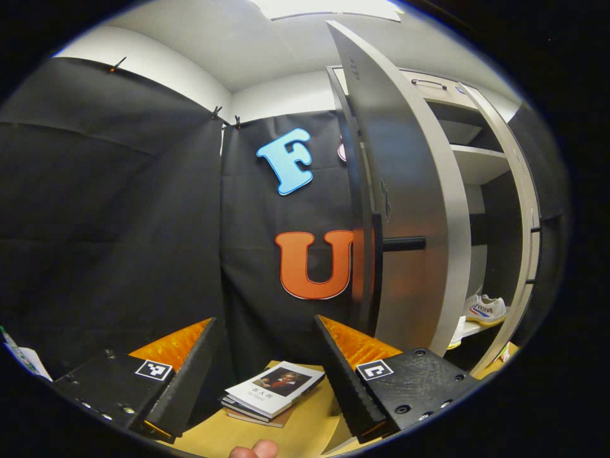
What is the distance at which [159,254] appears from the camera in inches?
21.05

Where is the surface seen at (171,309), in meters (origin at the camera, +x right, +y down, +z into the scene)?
(-0.455, 0.327, 0.550)

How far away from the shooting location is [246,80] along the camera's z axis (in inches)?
49.13

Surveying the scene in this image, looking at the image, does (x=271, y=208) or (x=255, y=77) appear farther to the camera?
(x=255, y=77)

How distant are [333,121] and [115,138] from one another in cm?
88.3

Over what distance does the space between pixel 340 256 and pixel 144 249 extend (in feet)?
2.195

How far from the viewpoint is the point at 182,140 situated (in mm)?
618

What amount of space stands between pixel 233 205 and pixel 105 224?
536 millimetres

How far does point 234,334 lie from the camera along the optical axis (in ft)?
2.574

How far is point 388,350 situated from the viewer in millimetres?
91

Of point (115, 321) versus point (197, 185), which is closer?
point (115, 321)

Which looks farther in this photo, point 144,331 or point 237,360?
point 237,360

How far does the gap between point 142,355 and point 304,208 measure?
749 mm

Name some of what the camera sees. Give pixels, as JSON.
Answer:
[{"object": "pale wooden table", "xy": [311, 429]}]

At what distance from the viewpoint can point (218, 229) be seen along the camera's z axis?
32.23 inches

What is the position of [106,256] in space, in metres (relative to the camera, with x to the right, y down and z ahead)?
(-0.544, 0.087, 0.357)

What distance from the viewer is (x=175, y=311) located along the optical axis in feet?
1.837

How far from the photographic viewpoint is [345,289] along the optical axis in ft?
2.340
